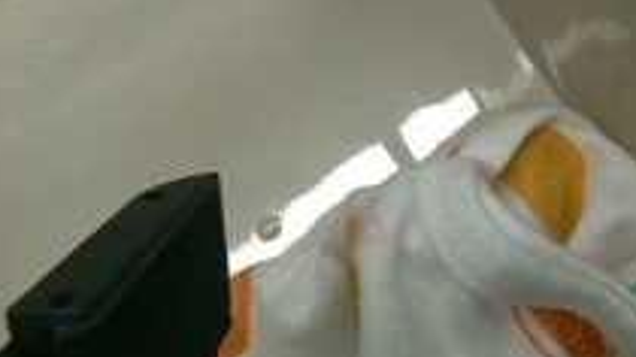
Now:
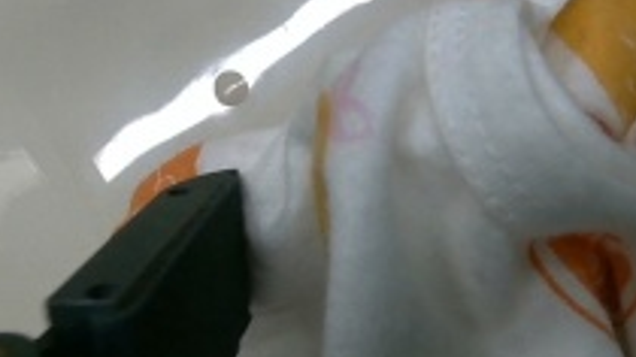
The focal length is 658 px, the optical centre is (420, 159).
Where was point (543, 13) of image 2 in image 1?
[493, 169]
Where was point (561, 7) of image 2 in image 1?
[506, 163]
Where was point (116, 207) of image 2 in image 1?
hidden
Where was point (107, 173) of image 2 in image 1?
hidden
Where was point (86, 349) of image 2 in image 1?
on the gripper
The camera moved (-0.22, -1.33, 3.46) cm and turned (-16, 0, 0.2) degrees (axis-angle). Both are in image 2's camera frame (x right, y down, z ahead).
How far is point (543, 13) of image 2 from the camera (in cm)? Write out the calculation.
Same point in image 1: (493, 169)
Lens distortion: small
With the camera's turn undone = (493, 169) rotated by (16, 0, -0.2) degrees = (495, -19)
Shift in x = 495 − 543 = -48 px
Pixels from centre = 495 − 420 = 75 px
Depth = (focal length × move right − pixels from centre × move ahead) ÷ shift = (658 × (-0.22) − 75 × 3.46) ÷ (-48) = (-144.76 − 259.5) ÷ (-48) = -404.26 ÷ (-48) = 8.4 cm
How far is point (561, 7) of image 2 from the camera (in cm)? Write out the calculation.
Same point in image 1: (506, 163)
Lens distortion: small
With the camera's turn undone = (506, 163) rotated by (16, 0, -0.2) degrees = (509, -26)
Shift in x = 509 − 561 = -52 px
Pixels from centre = 509 − 420 = 89 px
Depth = (focal length × move right − pixels from centre × move ahead) ÷ shift = (658 × (-0.22) − 89 × 3.46) ÷ (-52) = (-144.76 − 307.94) ÷ (-52) = -452.7 ÷ (-52) = 8.7 cm
